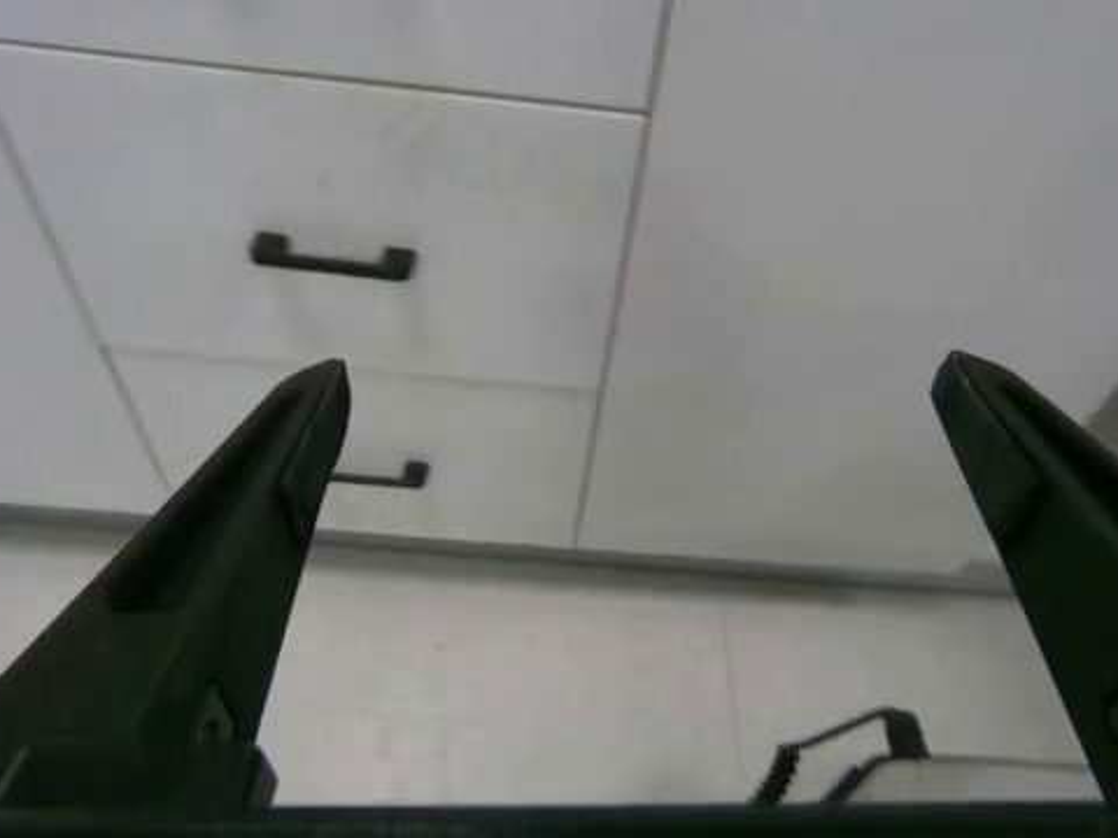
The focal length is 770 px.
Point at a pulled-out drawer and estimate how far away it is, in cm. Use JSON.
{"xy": [185, 159], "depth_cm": 46.0}
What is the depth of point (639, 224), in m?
0.475
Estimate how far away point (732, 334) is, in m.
0.538
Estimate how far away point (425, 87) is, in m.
0.422
